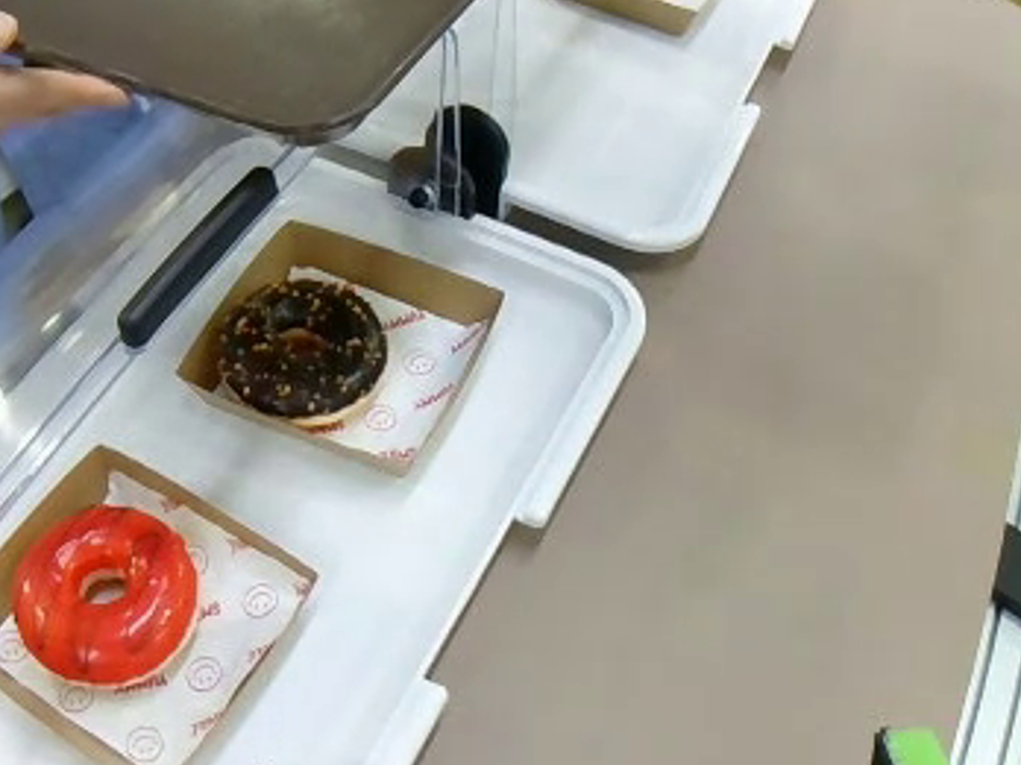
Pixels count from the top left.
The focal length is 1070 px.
[request] Taking image rows numbered from the top, is the row of the red donut at x=107, y=596 minus the row of the chocolate donut at x=294, y=344 negative or positive?
[reply] Positive
[request] Sweeping your eyes right to left across the picture, which one do you see second, the chocolate donut at x=294, y=344 or the red donut at x=107, y=596?
[reply] The red donut
[request] If this photo were printed on thin paper and viewed through the back against a light, would the chocolate donut at x=294, y=344 appear to the right or left of the red donut at x=107, y=596?
[reply] Left
